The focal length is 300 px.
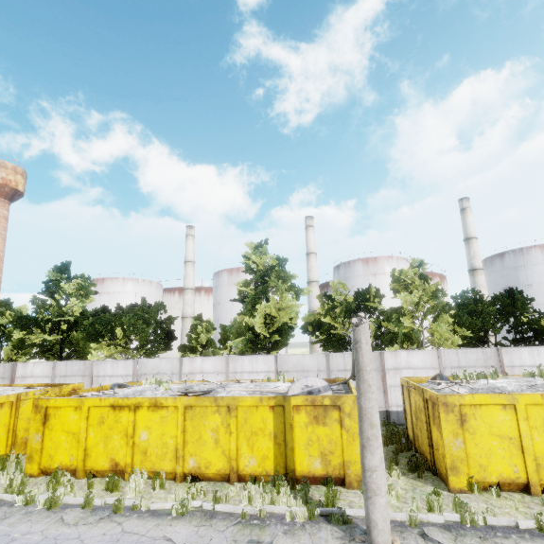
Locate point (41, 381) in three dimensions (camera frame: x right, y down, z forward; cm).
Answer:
(-1477, 711, 1952)

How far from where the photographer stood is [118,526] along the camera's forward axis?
24.0ft

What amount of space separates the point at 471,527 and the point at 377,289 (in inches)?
652

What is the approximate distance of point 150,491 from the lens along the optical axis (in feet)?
29.9

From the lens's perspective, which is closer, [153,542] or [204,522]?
[153,542]

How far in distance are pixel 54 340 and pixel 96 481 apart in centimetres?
1687

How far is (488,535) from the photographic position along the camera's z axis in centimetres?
627

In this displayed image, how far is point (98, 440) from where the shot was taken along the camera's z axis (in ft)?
34.3

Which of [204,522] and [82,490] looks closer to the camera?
[204,522]

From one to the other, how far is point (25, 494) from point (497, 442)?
13.5m

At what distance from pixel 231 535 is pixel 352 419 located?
14.4ft

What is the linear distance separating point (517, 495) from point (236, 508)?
302 inches

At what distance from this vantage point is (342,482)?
8.83 metres

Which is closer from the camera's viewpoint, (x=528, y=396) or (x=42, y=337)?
(x=528, y=396)

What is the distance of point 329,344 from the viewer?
21.8 meters

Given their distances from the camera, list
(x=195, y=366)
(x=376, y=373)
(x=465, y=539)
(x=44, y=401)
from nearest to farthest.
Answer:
1. (x=465, y=539)
2. (x=44, y=401)
3. (x=376, y=373)
4. (x=195, y=366)

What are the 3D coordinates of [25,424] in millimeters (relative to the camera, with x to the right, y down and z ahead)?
(-10682, 6647, 13129)

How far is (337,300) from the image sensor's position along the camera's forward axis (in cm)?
2228

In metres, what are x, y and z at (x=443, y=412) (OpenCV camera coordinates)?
(5.06, 4.18, 8.64)

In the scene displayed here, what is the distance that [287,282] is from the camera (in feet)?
66.8

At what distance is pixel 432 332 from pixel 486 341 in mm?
5073

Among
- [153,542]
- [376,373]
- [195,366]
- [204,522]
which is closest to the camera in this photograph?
[153,542]

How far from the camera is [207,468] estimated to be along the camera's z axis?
31.3ft
